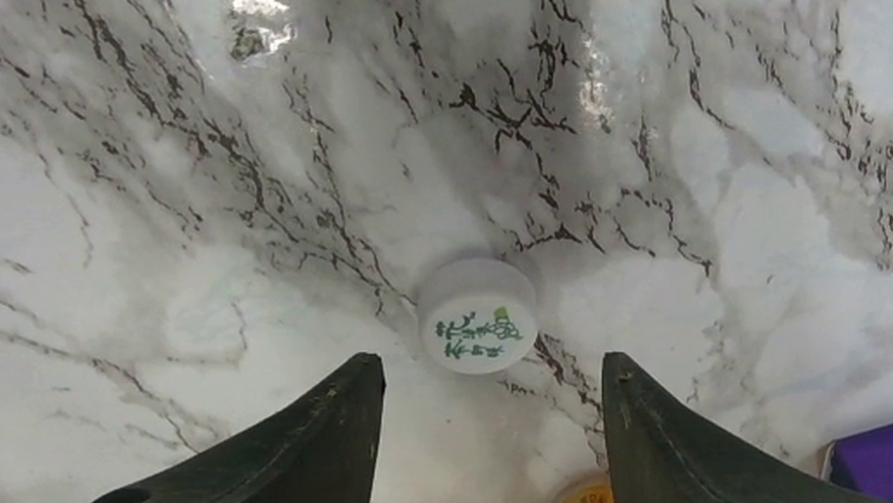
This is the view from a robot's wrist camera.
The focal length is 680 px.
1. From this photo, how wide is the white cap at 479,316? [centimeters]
2.8 cm
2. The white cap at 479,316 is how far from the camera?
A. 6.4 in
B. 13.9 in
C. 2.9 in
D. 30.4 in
A
